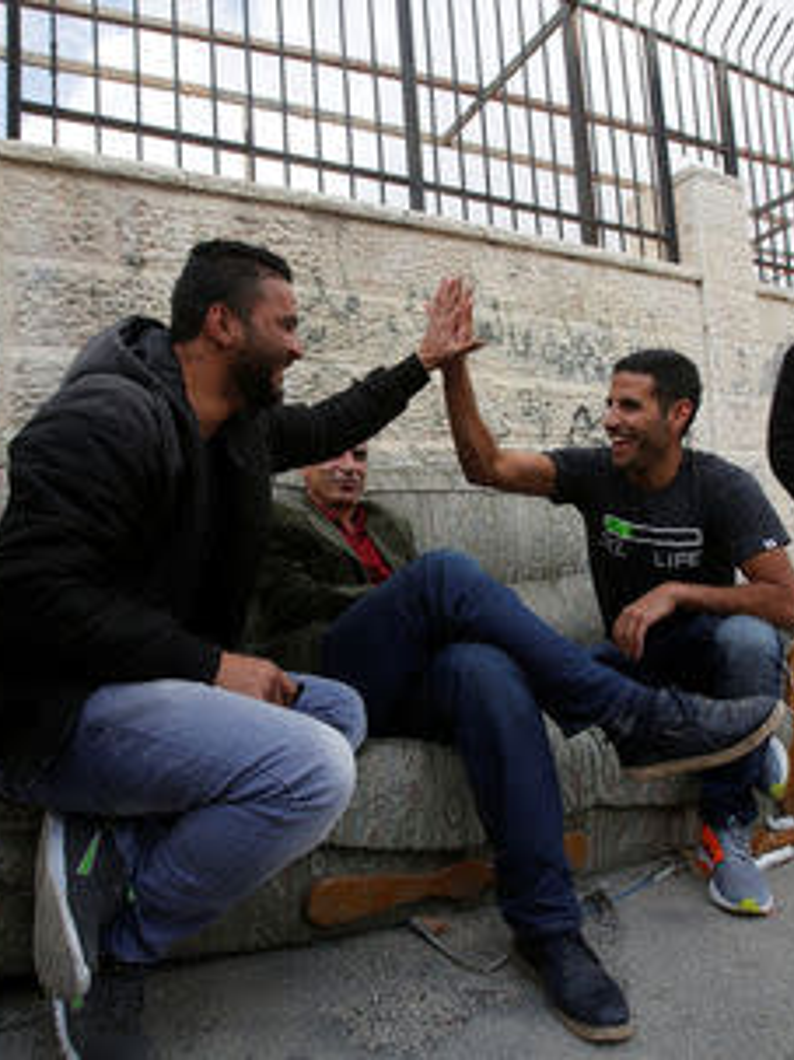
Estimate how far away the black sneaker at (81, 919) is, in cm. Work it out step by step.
Edges: (88, 819), (62, 1001)
Real span across the line of sight ≈ 29.6 cm
Span in pixels = √((88 - 62)² + (1001 - 819)²) = 184 px
Focal length ≈ 770 px
Depth = focal length · real span / span in pixels = 770 · 29.6 / 184 = 123.9 cm
